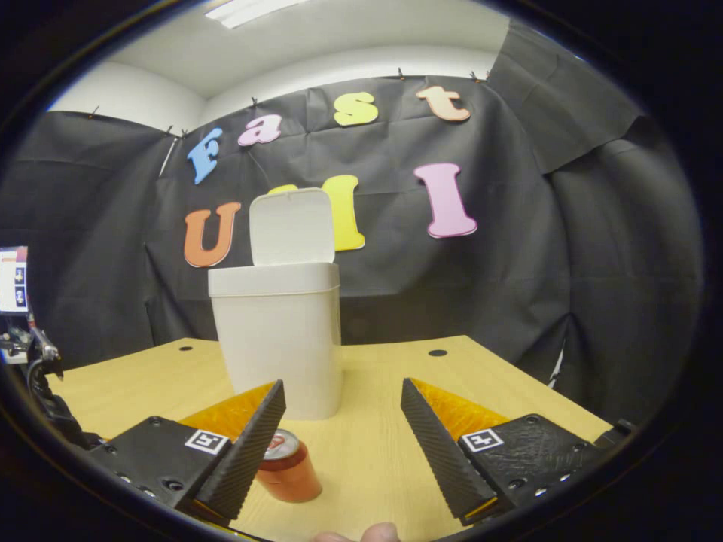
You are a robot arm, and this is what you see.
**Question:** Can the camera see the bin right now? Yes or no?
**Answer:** yes

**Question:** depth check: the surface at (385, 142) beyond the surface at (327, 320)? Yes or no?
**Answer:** yes

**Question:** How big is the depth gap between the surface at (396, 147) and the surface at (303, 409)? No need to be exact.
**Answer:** 46 centimetres

